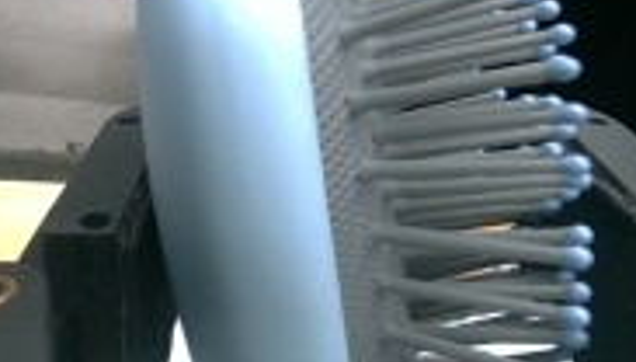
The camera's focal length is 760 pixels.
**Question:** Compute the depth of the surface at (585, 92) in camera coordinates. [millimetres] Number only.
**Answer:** 1436

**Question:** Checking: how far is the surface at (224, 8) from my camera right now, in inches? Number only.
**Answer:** 2.6

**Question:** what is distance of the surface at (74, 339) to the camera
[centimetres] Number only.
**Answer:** 7.8

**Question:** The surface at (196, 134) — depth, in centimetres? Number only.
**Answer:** 6.8

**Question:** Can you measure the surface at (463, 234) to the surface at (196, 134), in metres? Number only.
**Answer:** 0.031

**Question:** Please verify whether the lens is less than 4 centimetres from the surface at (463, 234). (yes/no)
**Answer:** No.

